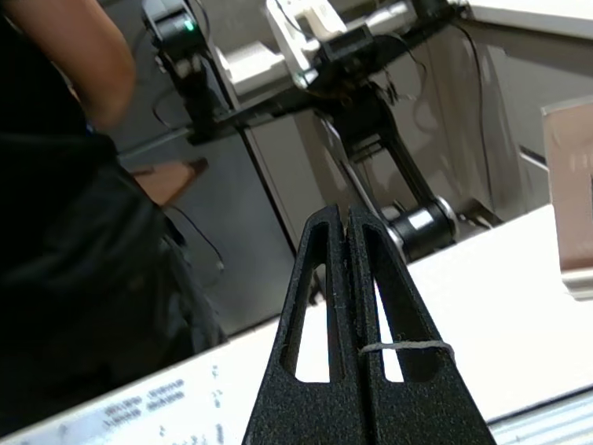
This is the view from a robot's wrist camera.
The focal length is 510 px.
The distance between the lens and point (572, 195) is 0.39 meters.
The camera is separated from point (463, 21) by 1.40 meters.
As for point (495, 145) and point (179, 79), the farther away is point (495, 145).
